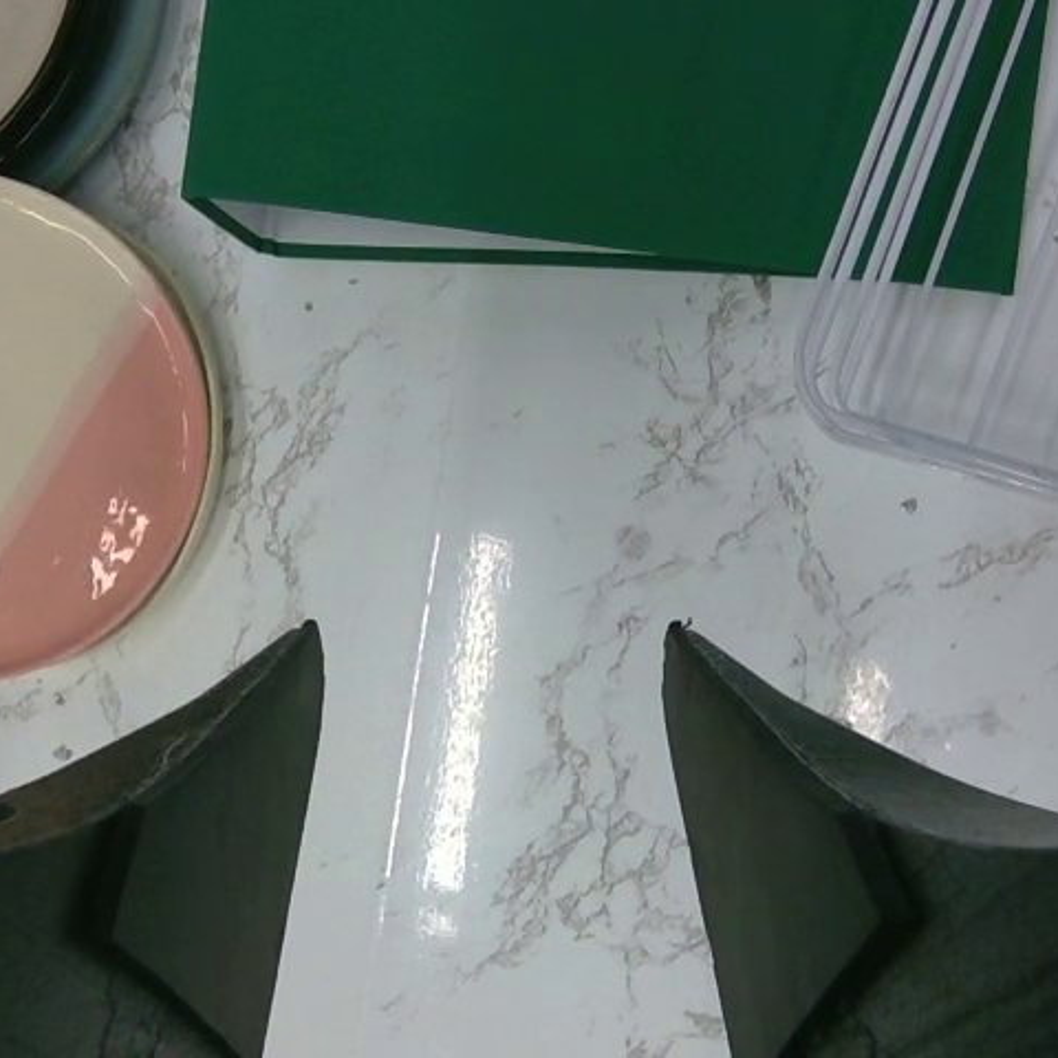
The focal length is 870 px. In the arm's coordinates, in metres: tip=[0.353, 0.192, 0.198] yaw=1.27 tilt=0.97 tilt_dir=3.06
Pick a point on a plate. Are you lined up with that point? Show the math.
Plate: pixel (9, 424)
Going straight down, the gripper lands at: (645, 618)
Error right in the picture ≈ -0.267 m
Error up in the picture ≈ 0.084 m
Picture right, in the arm's axes = (cos(yaw), sin(yaw)) = (cos(1.27), sin(1.27)) = (0.296, 0.955)
Picture up, in the arm's axes = (-sin(yaw), cos(yaw)) = (-0.955, 0.296)
Move = error right × picture right + error up × picture up = -0.267 × (0.296, 0.955) + 0.084 × (-0.955, 0.296) = (-0.159, -0.230) m
Target = tip + move = (0.353, 0.192) + (-0.159, -0.230) = (0.194, -0.038) m
Distance to move = √((-0.159)² + (-0.230)²) = 0.280 m
Lined up (within 0.02 m)? 0.280 ≥ 0.02, so no
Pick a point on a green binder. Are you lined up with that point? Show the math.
Green binder: pixel (622, 133)
Going straight down, the gripper lands at: (645, 618)
Error right in the picture ≈ 0.002 m
Error up in the picture ≈ 0.164 m
Picture right, in the arm's axes = (cos(yaw), sin(yaw)) = (cos(1.27), sin(1.27)) = (0.296, 0.955)
Picture up, in the arm's axes = (-sin(yaw), cos(yaw)) = (-0.955, 0.296)
Move = error right × picture right + error up × picture up = 0.002 × (0.296, 0.955) + 0.164 × (-0.955, 0.296) = (-0.156, 0.050) m
Target = tip + move = (0.353, 0.192) + (-0.156, 0.050) = (0.197, 0.242) m
Distance to move = √((-0.156)² + 0.050²) = 0.164 m
Lined up (within 0.02 m)? 0.164 ≥ 0.02, so no
